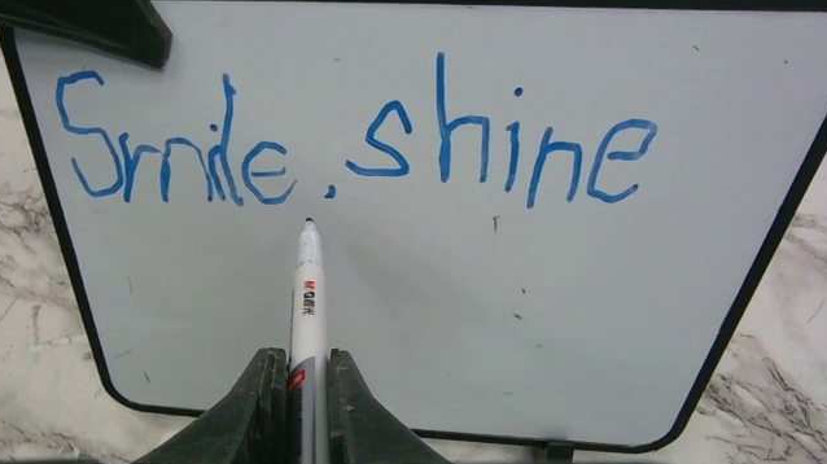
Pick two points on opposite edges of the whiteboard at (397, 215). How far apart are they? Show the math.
Real span ≈ 29.1 cm
Endpoints: (52, 209), (786, 223)
Span in the image = √((786 − 52)² + (223 − 209)²) = 734 px
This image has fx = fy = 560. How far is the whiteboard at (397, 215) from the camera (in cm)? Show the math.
Distance = focal length × real span / span in the image = 560 × 29.1 / 734 = 22.2 cm
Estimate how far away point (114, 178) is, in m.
0.233
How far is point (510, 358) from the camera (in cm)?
25.8
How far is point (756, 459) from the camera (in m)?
0.307
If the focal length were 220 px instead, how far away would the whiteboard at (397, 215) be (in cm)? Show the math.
Distance = focal length × real span / span in the image = 220 × 29.1 / 734 = 8.7 cm
